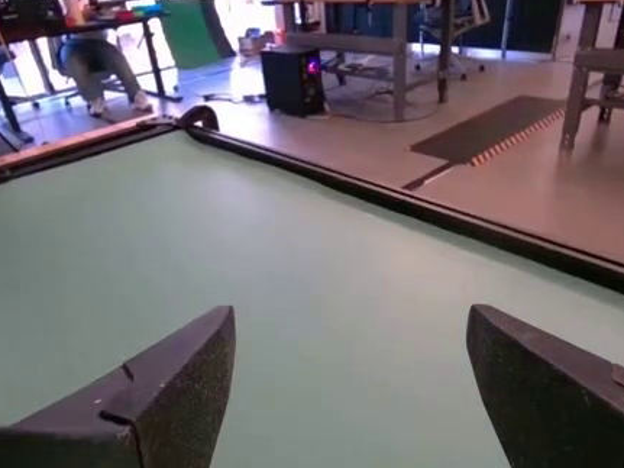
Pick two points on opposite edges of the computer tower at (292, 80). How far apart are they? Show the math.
Physical span ≈ 40.2 cm
Edge pixels: (265, 83), (320, 78)
Span in the image = √((320 - 265)² + (83 - 78)²) = 55 px
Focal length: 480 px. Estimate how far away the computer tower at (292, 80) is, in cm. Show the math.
Distance from the camera = focal length · physical span / span in the image = 480 · 40.2 / 55 = 350.8 cm
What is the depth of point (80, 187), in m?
0.634
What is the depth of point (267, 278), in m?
0.427
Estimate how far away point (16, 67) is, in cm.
322.2
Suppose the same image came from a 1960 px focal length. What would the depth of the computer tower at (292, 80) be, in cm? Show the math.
Distance from the camera = focal length · physical span / span in the image = 1960 · 40.2 / 55 = 1432.6 cm
